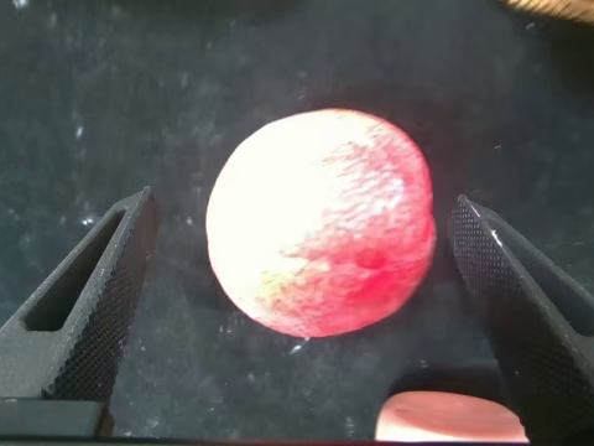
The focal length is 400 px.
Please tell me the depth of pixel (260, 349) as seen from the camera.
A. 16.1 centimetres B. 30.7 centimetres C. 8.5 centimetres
A
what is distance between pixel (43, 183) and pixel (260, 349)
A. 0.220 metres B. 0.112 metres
B
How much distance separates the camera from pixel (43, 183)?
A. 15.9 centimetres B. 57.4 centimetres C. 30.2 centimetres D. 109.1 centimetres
A
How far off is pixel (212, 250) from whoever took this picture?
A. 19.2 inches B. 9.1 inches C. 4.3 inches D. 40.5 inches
C
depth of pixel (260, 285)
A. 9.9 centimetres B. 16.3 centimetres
A
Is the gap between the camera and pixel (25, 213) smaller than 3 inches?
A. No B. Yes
A
